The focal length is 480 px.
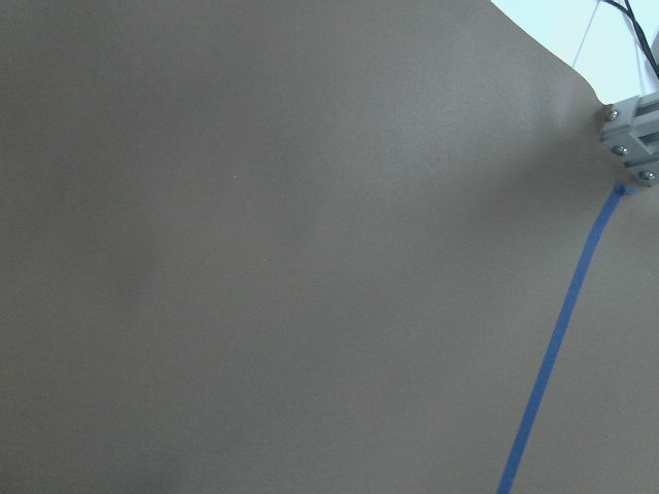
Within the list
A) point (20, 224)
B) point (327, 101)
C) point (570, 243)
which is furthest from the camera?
point (570, 243)

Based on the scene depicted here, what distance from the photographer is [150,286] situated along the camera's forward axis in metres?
0.23

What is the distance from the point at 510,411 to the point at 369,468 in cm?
10.4

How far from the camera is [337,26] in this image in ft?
0.90

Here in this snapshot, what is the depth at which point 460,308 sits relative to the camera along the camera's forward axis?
0.30m

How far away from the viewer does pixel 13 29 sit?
212 mm

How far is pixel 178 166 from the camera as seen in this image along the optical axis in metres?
0.24

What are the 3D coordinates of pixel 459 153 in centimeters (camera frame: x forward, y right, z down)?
(30.2, 8.2, -6.0)

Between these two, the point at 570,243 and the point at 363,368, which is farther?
the point at 570,243

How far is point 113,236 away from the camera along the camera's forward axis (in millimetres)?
224

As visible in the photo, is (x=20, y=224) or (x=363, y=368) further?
(x=363, y=368)

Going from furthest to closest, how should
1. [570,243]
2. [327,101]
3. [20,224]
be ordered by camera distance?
[570,243] → [327,101] → [20,224]

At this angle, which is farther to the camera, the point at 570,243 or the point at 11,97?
the point at 570,243

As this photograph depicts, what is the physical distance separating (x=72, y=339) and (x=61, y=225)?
0.169 ft

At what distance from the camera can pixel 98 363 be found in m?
0.22

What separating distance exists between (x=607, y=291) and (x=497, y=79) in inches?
6.75

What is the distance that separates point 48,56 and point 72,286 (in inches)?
4.17

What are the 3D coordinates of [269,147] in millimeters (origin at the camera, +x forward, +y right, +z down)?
(255, -32, -54)

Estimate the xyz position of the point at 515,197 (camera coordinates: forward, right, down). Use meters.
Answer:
(0.317, 0.123, -0.035)

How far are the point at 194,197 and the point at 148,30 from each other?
3.32 inches

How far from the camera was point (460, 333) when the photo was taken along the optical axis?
0.30 meters

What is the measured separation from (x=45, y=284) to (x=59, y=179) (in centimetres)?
4.8

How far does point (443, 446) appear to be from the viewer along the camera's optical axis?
0.29m
